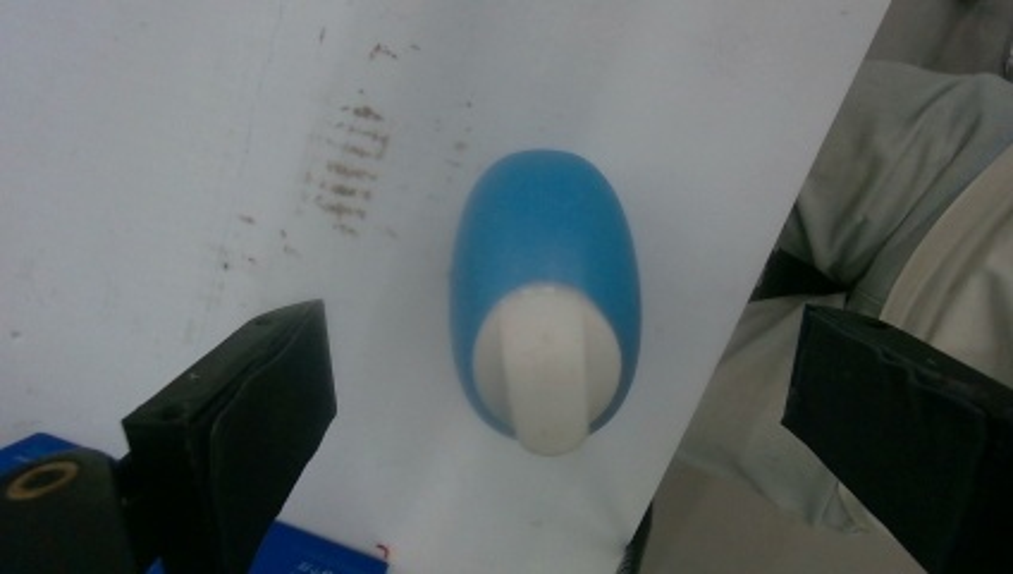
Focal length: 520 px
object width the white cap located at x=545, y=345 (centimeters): 3.3
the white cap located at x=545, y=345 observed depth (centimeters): 10.8
